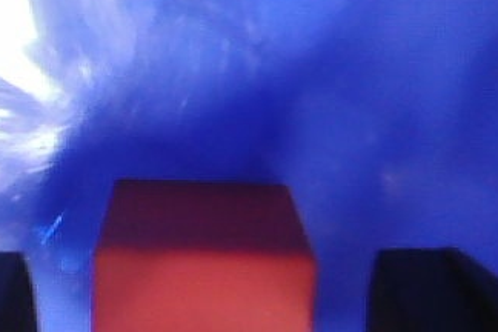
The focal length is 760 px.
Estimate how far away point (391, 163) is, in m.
0.166
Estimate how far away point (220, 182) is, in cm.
16.6
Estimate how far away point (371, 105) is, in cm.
16.3
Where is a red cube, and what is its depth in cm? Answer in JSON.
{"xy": [206, 271], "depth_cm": 12.0}
